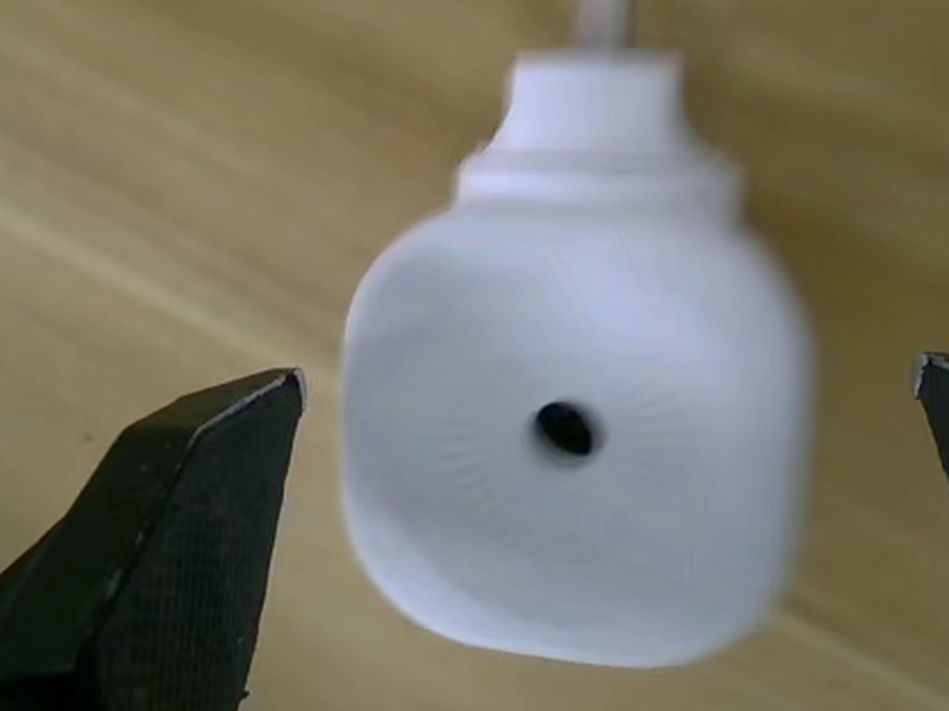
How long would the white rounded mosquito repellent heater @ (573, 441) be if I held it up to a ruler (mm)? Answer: 72 millimetres
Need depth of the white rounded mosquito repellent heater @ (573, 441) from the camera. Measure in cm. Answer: 9.3 centimetres
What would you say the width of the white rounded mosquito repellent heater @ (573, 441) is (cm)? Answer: 4.4 centimetres
